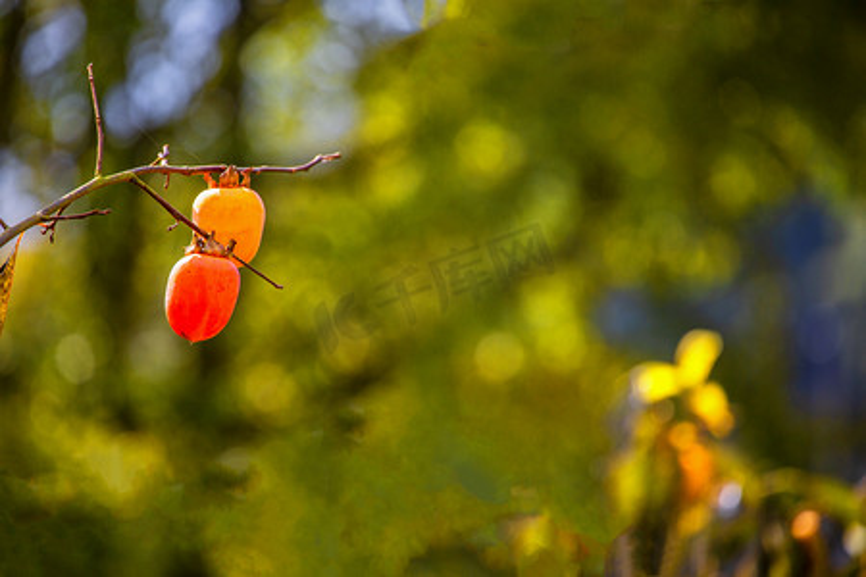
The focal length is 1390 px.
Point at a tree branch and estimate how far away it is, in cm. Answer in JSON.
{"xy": [199, 229], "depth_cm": 95.3}
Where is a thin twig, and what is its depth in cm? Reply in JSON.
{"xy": [97, 120], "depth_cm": 99.3}
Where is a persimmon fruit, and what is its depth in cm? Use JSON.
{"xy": [201, 295], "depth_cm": 94.7}
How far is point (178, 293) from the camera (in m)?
0.954
